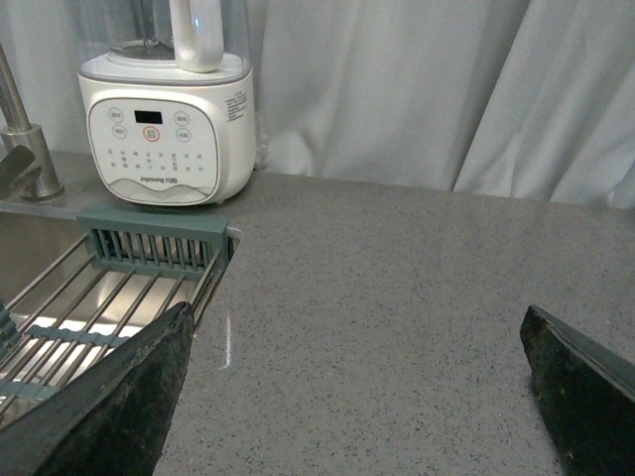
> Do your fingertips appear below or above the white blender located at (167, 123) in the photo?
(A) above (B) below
B
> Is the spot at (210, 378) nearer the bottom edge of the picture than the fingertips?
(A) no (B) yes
B
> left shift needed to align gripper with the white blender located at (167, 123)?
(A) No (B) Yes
B
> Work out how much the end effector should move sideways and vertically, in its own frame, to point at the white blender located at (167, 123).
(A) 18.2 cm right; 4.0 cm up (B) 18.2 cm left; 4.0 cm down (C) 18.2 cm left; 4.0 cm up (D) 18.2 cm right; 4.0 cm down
B
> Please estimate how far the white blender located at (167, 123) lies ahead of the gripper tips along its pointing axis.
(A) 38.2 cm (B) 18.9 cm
A
